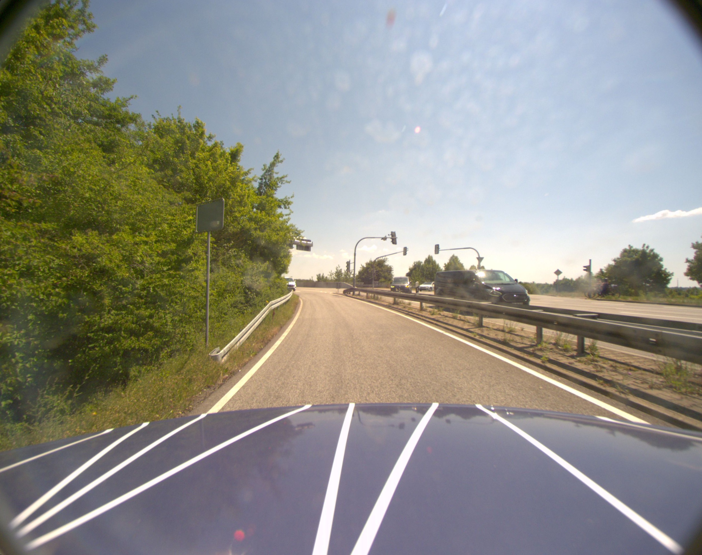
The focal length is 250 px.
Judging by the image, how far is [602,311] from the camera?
12126mm

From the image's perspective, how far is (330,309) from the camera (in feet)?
46.0

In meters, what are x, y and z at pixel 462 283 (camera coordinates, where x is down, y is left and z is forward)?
(0.16, -5.07, 11.30)

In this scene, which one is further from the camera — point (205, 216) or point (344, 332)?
point (344, 332)

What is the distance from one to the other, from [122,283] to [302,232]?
1360cm

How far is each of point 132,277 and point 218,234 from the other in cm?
234

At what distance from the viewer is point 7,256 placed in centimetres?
274

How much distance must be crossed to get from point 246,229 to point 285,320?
508cm

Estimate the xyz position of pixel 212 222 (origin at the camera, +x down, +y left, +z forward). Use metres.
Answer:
(-1.22, 2.96, 5.22)

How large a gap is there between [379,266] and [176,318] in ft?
164

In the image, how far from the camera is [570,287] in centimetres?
7664

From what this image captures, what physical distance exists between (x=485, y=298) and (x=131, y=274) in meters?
11.3

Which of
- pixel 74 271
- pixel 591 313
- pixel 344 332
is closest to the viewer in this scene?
pixel 74 271

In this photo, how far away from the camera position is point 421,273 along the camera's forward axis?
5406cm

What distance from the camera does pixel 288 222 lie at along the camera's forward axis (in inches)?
597

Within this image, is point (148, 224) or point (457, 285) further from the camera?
point (457, 285)

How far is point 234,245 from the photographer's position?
44.0 ft

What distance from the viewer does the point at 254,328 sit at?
23.3 feet

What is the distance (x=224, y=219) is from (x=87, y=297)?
767 centimetres

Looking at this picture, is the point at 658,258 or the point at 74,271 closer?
the point at 74,271

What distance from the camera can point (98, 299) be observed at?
11.1 ft

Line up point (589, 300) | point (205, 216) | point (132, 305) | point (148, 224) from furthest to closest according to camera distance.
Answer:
1. point (589, 300)
2. point (205, 216)
3. point (148, 224)
4. point (132, 305)

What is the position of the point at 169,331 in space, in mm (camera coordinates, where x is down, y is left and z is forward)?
(955, 3411, 4602)
